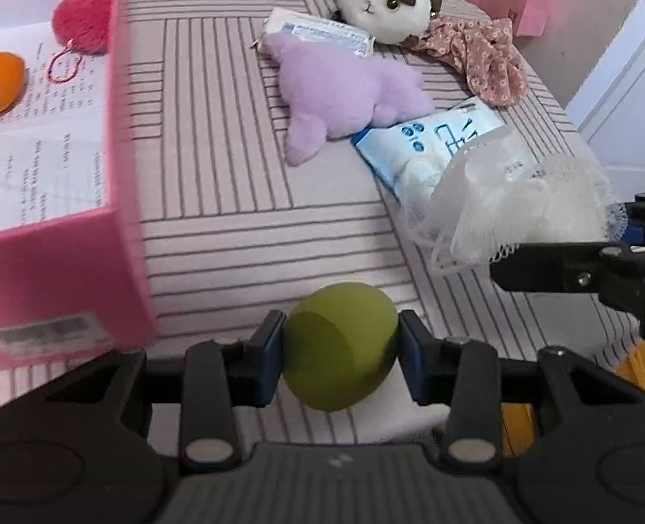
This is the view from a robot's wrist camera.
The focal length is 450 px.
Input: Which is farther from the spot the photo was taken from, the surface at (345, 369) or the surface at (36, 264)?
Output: The surface at (345, 369).
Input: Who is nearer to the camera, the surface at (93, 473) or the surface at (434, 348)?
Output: The surface at (93, 473).
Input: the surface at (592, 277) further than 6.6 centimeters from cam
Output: Yes.
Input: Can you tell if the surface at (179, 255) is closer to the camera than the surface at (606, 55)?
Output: Yes.
